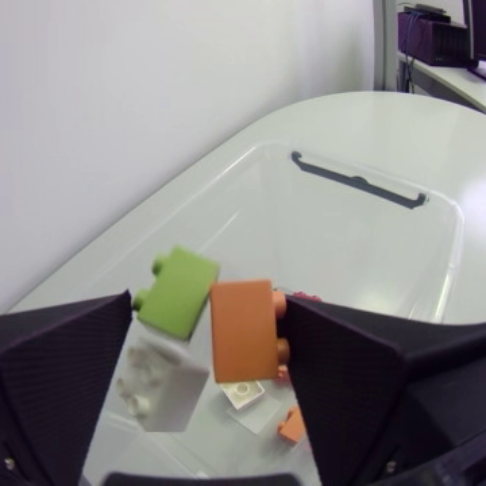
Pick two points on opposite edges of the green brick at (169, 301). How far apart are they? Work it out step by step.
True size ≈ 2.8 cm
Endpoints: (156, 329), (194, 253)
Apparent size = √((194 - 156)² + (329 - 253)²) = 85 px
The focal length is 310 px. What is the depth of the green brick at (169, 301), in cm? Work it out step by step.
Distance from the camera = focal length · true size / apparent size = 310 · 2.8 / 85 = 10.2 cm
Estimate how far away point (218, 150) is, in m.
0.62
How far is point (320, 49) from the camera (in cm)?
83.0
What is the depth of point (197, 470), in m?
0.22
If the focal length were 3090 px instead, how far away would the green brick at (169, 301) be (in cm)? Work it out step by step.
Distance from the camera = focal length · true size / apparent size = 3090 · 2.8 / 85 = 101.8 cm
